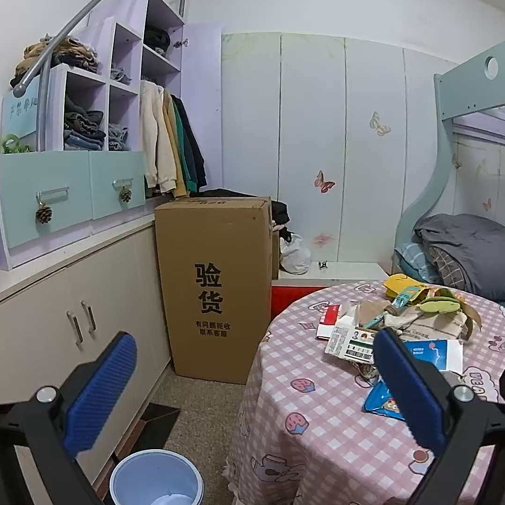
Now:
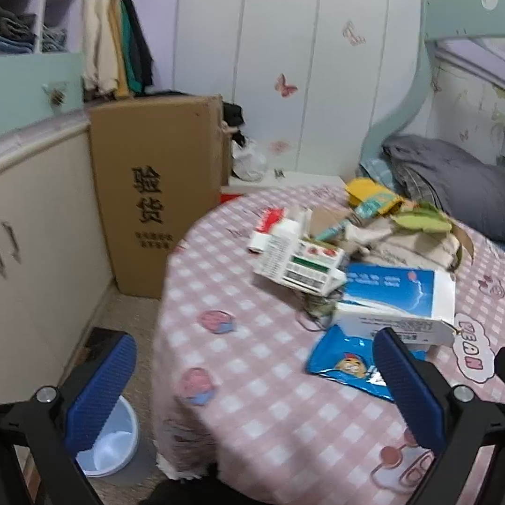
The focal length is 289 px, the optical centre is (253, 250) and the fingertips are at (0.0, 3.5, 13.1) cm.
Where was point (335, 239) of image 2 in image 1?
[378, 326]
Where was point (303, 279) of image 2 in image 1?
[358, 354]
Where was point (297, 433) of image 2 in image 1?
[360, 445]
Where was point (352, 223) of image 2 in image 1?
[389, 313]
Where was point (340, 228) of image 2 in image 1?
[381, 317]
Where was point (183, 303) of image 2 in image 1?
[278, 375]
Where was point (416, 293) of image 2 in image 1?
[435, 356]
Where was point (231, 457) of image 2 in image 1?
[319, 465]
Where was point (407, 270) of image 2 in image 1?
[429, 342]
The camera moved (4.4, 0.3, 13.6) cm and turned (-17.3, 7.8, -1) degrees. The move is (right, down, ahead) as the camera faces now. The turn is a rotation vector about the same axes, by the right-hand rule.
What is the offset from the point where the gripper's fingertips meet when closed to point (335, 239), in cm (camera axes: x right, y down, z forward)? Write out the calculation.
Same point in image 1: (378, 326)
Lens distortion: too large to triangulate
Estimated depth ~ 32.1 cm
Right of the camera ~ 9.3 cm
Down from the camera ~ -1.3 cm
From the fingertips = (right, down, depth) - fingertips = (9.3, -1.3, 32.1) - (0.0, 3.5, 13.1) = (9.3, -4.8, 19.0) cm
Between the fingers? no
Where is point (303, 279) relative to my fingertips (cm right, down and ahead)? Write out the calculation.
Same point in image 1: (358, 354)
Lens distortion: too large to triangulate
Estimated depth ~ 25.3 cm
Right of the camera = (x - centre x) * depth / focal length = (303 - 253) * 25.3 / 289 = 4.4 cm
Down from the camera = (y - centre y) * depth / focal length = (279 - 250) * 25.3 / 289 = 2.5 cm
From the fingertips = (right, down, depth) - fingertips = (4.4, 2.5, 25.3) - (0.0, 3.5, 13.1) = (4.4, -1.0, 12.2) cm
Between the fingers? no
